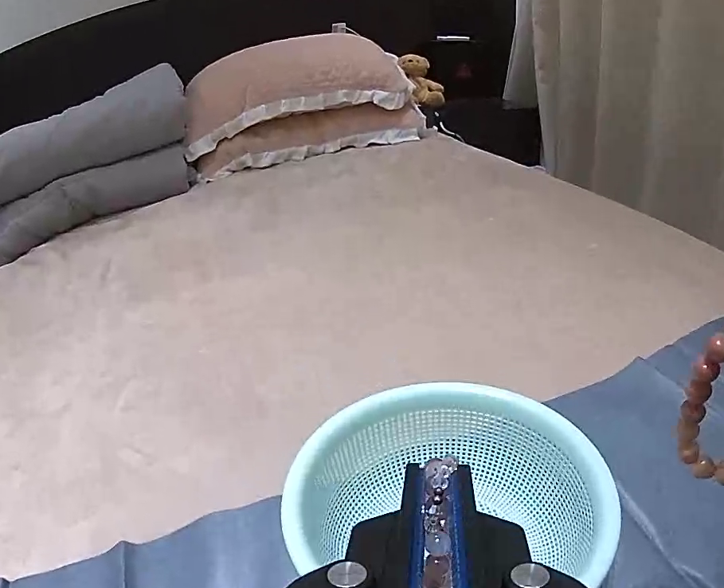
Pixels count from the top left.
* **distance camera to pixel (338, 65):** 128.6 centimetres
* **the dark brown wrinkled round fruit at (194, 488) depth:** no dark brown wrinkled round fruit visible
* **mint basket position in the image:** (308, 475)
